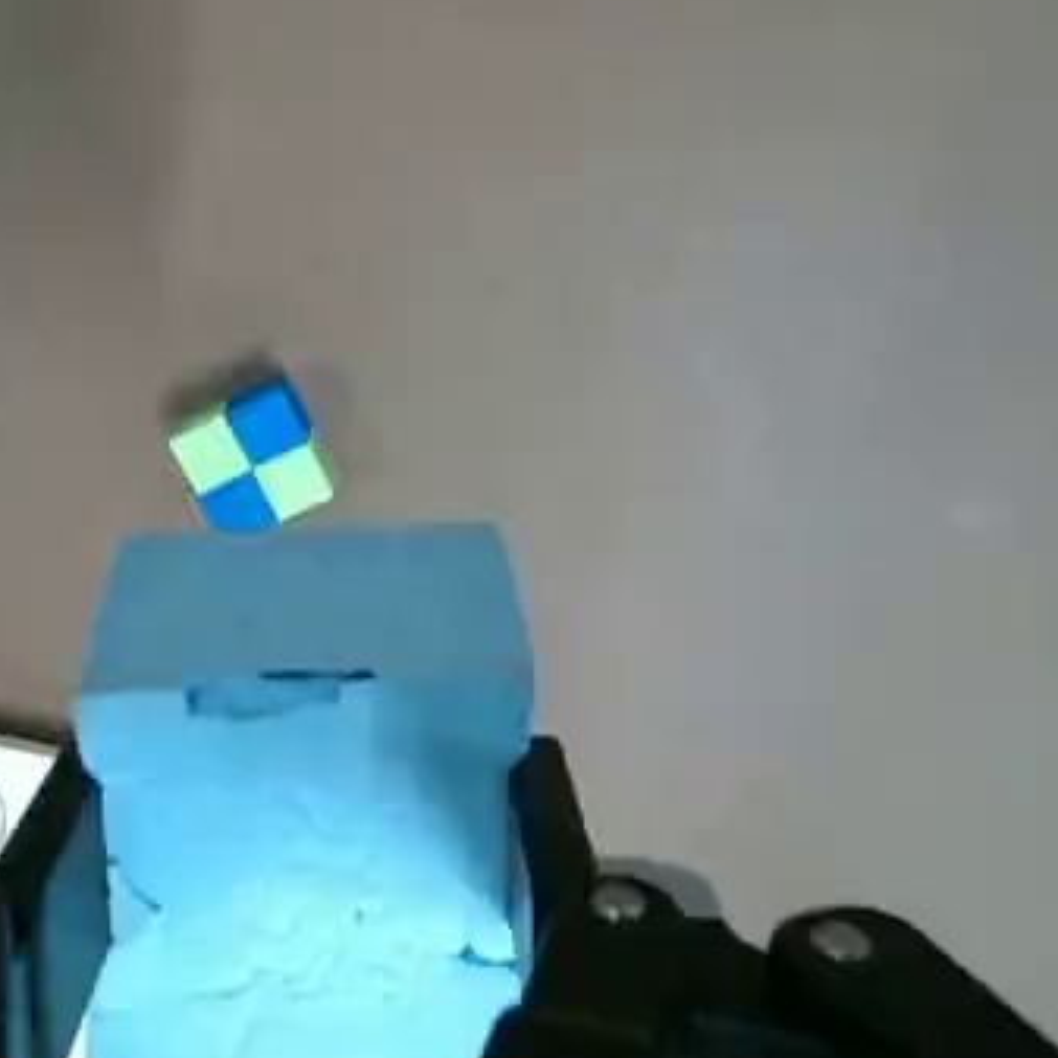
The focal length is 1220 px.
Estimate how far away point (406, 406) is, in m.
0.391
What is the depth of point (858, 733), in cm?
42.4
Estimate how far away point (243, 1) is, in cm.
36.0
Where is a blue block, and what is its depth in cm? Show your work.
Location: (268, 415)
Opposite edges: (236, 436), (303, 402)
Apparent span = sqrt((303 - 236)^2 + (436 - 402)^2) = 75 px
True span ≈ 2.3 cm
Distance = focal length * true span / apparent span = 1220 * 2.3 / 75 = 37.4 cm
